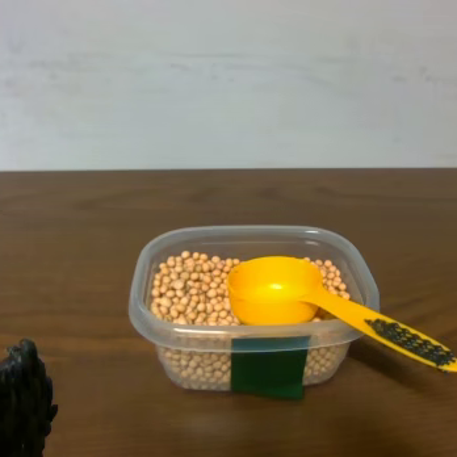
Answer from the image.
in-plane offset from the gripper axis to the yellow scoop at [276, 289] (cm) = 2 to the right, 8 down
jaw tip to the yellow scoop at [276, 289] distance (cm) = 19
